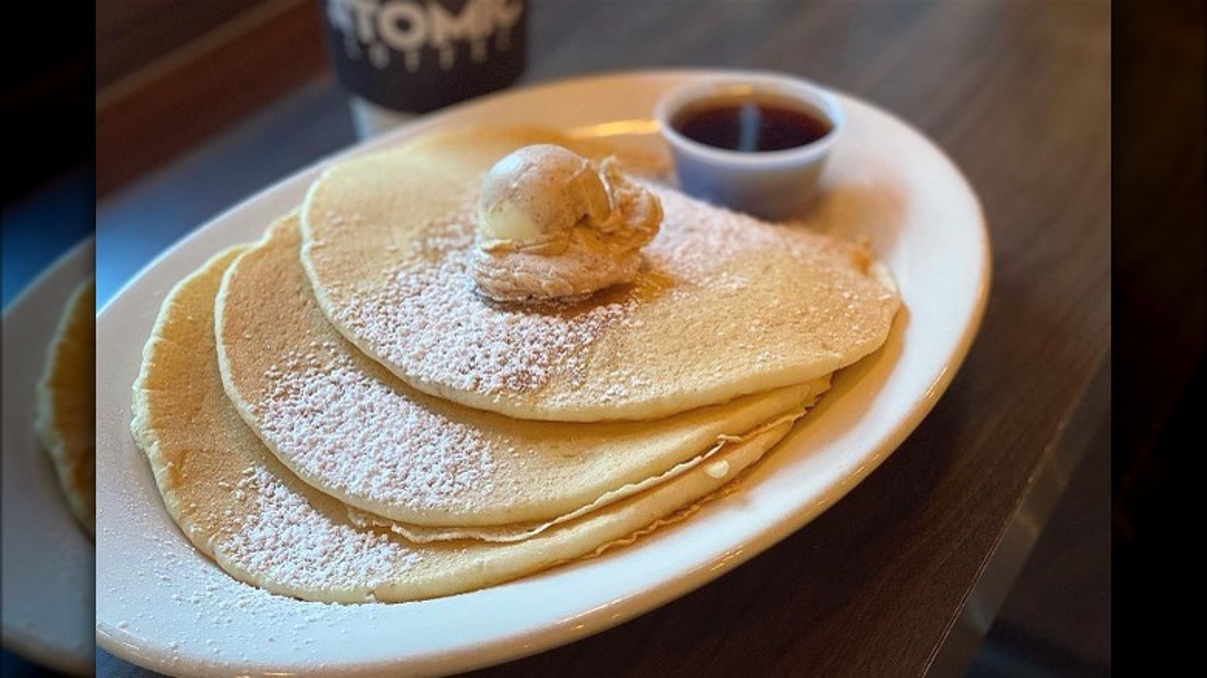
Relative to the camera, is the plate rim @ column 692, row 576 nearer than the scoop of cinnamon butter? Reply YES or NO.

YES

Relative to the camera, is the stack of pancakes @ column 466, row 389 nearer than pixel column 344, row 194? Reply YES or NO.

YES

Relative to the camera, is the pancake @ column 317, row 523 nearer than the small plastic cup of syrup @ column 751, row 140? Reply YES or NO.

YES

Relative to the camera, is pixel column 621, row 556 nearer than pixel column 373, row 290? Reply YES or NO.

YES

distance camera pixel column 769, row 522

38.4 cm

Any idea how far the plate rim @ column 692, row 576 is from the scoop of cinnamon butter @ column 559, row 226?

11.6 cm

